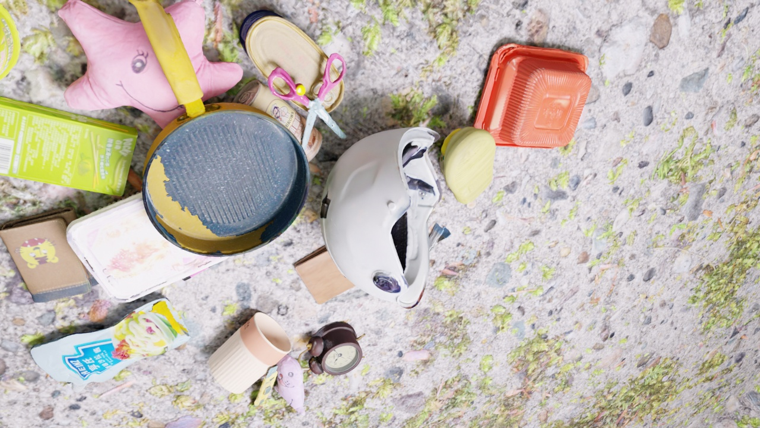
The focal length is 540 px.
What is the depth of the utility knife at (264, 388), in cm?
92.0
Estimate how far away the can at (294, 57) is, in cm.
68.1
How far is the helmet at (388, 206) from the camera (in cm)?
77.2
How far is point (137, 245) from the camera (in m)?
0.685
